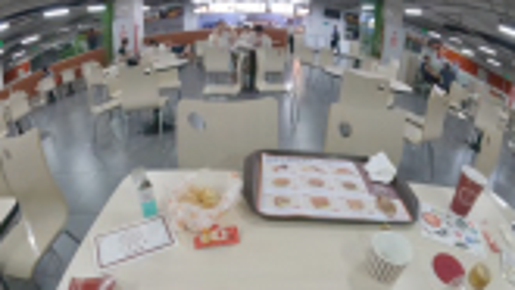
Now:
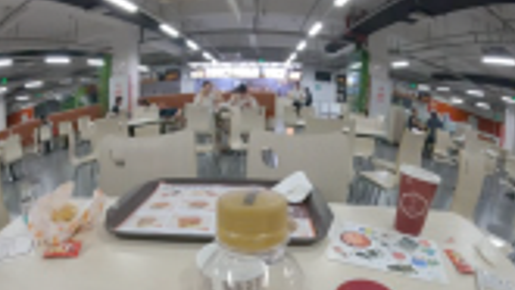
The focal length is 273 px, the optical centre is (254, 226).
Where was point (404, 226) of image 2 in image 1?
[458, 209]
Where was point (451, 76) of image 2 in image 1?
[463, 29]
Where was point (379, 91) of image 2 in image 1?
[392, 36]
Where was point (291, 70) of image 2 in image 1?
[299, 6]
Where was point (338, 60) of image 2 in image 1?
[349, 0]
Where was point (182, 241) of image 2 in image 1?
[324, 223]
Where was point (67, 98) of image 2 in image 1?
[64, 45]
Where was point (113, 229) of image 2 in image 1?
[258, 210]
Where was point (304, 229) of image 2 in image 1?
[400, 210]
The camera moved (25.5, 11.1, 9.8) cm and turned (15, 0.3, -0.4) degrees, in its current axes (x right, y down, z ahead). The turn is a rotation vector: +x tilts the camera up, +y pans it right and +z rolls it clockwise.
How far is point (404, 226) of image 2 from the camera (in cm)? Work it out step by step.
Same point in image 1: (458, 209)
Lens distortion: too large to triangulate
Estimated depth ≈ 47.4 cm
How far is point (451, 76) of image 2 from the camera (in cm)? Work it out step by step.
Same point in image 1: (463, 29)
Lens distortion: too large to triangulate
Estimated depth ≈ 561.8 cm
